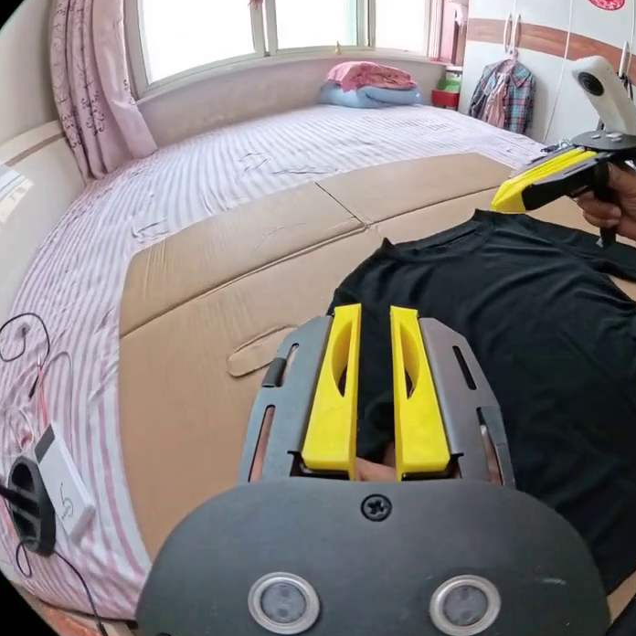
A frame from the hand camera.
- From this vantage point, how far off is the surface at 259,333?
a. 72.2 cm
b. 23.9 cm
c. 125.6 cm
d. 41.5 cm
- d. 41.5 cm
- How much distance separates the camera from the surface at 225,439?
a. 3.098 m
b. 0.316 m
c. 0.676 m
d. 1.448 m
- b. 0.316 m
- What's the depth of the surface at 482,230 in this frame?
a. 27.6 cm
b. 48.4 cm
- b. 48.4 cm
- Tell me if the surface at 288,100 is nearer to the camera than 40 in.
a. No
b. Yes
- a. No
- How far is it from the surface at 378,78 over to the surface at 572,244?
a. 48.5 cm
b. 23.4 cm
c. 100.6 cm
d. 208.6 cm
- d. 208.6 cm
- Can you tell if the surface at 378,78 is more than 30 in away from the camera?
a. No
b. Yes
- b. Yes
